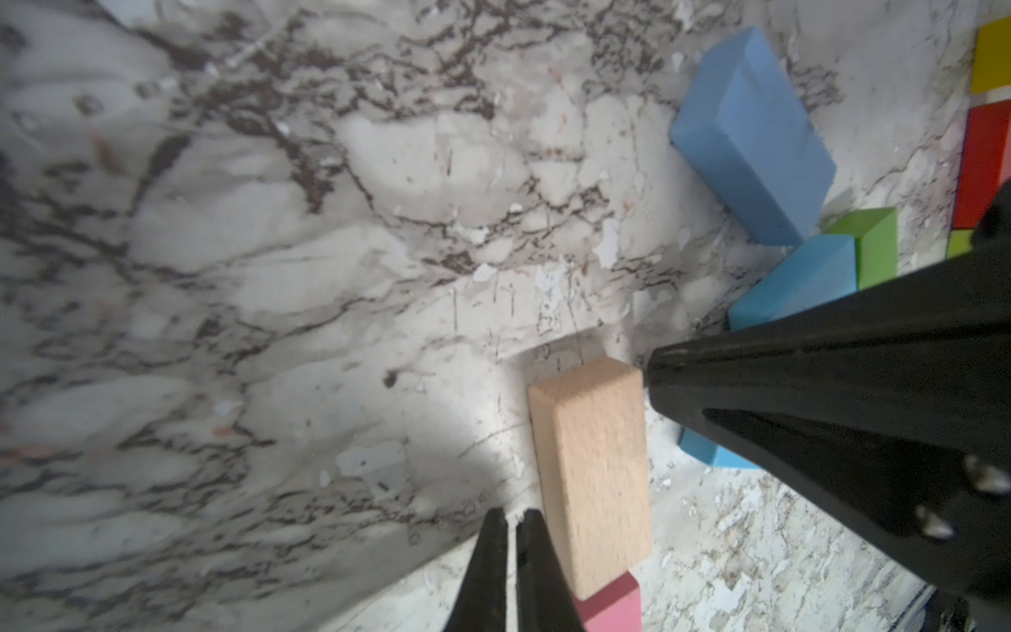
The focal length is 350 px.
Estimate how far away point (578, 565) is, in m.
0.095
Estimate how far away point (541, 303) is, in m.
0.098
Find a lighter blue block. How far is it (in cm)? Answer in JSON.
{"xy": [745, 137], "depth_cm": 10.0}
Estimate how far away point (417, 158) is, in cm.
7.8
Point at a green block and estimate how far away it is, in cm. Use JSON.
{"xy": [872, 225], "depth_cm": 14.3}
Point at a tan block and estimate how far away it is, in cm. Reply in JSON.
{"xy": [587, 413], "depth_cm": 8.9}
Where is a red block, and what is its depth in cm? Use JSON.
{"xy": [612, 611], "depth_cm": 10.8}
